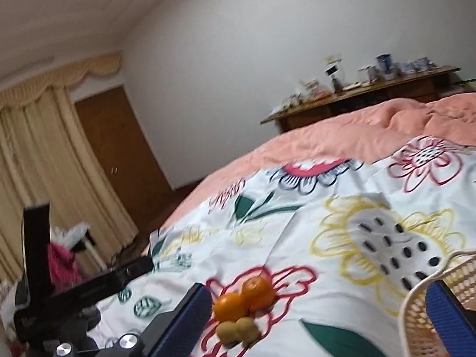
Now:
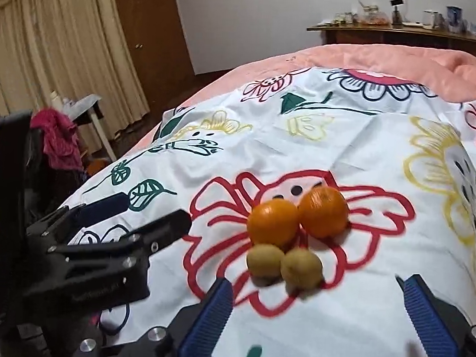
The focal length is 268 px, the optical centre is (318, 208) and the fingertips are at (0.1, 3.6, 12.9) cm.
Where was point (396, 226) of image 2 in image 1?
[304, 288]
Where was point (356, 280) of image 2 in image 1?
[276, 327]
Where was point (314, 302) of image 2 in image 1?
[254, 347]
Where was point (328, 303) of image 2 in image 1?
[260, 345]
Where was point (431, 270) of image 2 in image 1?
[325, 309]
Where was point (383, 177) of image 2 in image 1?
[297, 258]
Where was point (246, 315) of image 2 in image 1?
out of view
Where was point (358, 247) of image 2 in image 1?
[280, 308]
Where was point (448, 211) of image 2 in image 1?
[345, 265]
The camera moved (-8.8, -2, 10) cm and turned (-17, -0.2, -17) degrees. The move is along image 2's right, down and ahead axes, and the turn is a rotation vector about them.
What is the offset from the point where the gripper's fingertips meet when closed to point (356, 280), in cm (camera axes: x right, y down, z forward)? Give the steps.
In image 1: (276, 327)
Lens distortion: too large to triangulate
Depth by eye ≈ 17.0 cm
Right of the camera ≈ 2.5 cm
Down from the camera ≈ 4.7 cm
From the fingertips = (right, down, depth) - fingertips = (2.5, 4.7, 17.0) - (0.1, 3.6, 12.9) = (2.4, 1.1, 4.1) cm
Between the fingers? no
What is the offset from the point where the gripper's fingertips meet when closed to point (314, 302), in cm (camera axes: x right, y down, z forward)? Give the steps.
In image 1: (254, 347)
Lens distortion: too large to triangulate
Depth by eye ≈ 16.4 cm
Right of the camera ≈ -0.3 cm
Down from the camera ≈ 6.0 cm
From the fingertips = (right, down, depth) - fingertips = (-0.3, 6.0, 16.4) - (0.1, 3.6, 12.9) = (-0.4, 2.4, 3.5) cm
Between the fingers? no
